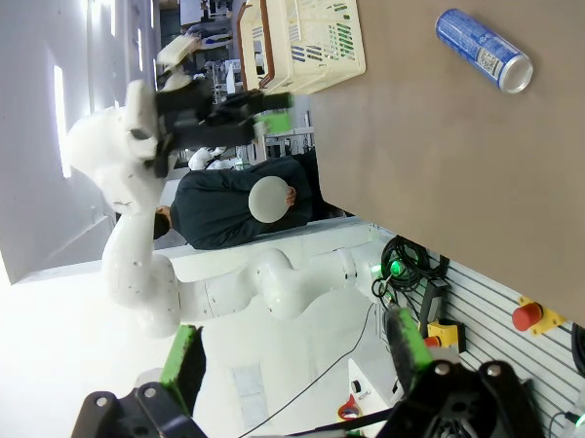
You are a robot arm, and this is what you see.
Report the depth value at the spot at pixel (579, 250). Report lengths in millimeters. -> 288 mm
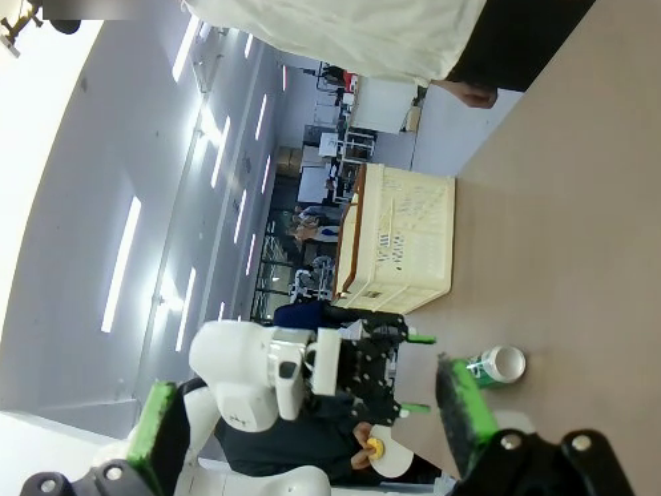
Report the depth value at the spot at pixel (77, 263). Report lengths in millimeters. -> 2843 mm
